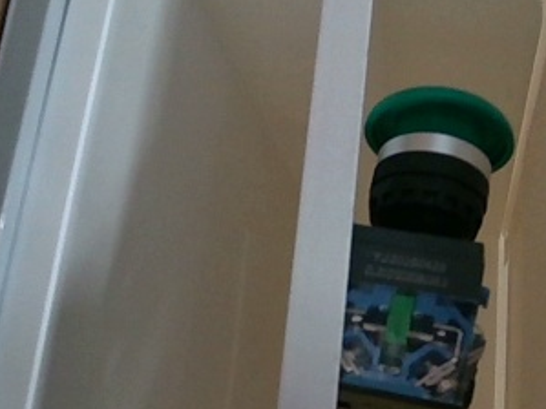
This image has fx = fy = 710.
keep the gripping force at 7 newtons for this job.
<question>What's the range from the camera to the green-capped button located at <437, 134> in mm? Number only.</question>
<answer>166</answer>
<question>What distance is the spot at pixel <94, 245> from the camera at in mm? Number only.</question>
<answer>194</answer>
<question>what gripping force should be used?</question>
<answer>the gripping force should be 7 newtons.</answer>
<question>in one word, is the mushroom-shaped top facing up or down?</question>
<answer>up</answer>
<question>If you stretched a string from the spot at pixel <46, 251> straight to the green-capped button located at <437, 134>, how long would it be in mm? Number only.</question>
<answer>99</answer>
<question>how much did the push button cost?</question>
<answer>can't tell from a photo</answer>
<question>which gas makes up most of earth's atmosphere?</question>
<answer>nitrogen</answer>
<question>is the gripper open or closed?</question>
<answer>i can't tell, since no gripper fingers are clearly visible in the photo.</answer>
